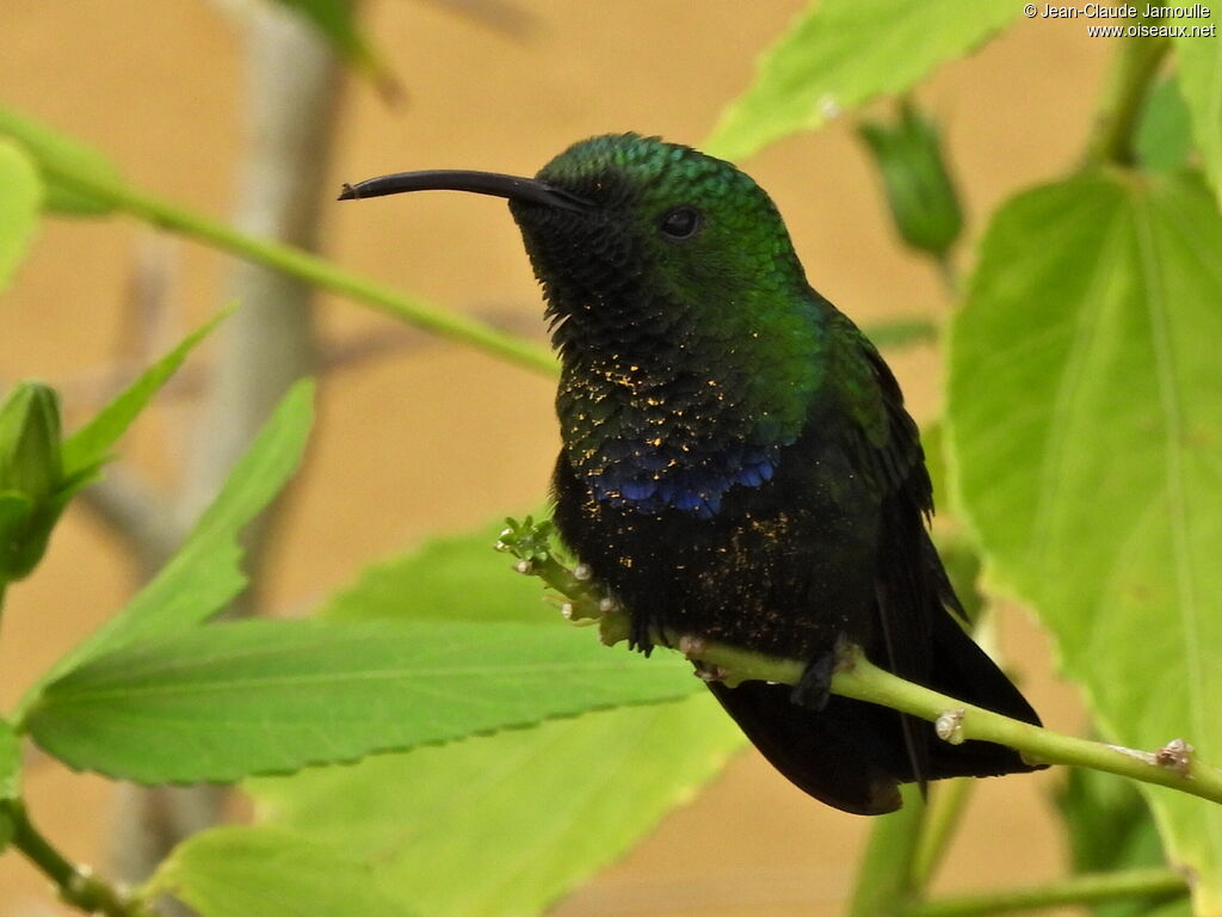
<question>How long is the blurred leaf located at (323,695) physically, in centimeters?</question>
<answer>7</answer>
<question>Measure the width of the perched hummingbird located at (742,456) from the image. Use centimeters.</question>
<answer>4</answer>
